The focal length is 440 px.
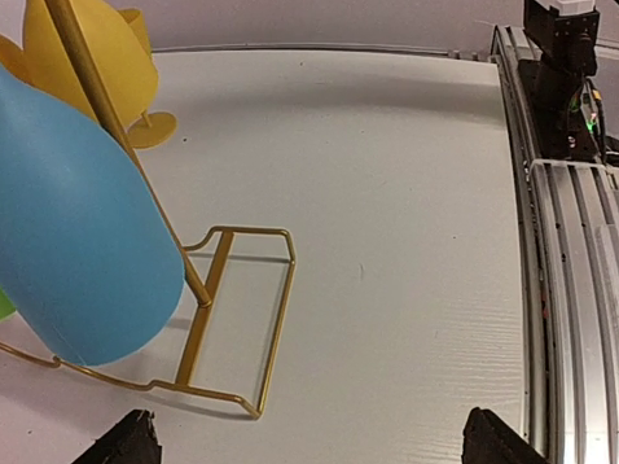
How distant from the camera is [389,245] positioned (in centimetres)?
41.2

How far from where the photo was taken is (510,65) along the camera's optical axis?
21.70 inches

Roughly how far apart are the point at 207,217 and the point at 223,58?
13.02 inches

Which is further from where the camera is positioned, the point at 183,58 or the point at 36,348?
the point at 183,58

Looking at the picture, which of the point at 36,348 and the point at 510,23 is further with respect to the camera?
the point at 510,23

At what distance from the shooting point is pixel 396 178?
463 mm

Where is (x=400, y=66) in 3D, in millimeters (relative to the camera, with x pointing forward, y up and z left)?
(595, 236, -131)

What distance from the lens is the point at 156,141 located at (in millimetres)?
547

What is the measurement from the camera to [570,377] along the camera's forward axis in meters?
0.30

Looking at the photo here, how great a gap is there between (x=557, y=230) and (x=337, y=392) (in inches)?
10.47

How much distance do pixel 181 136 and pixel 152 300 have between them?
0.40 metres

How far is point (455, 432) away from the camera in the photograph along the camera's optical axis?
0.982 feet

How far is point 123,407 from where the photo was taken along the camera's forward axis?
338mm

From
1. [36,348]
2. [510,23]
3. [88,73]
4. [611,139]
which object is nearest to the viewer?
[88,73]

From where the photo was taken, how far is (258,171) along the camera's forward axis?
491 millimetres

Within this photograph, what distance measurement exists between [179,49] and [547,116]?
0.62 m

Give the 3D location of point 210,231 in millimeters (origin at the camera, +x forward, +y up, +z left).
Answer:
(443, 0, 101)

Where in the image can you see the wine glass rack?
(202,322)
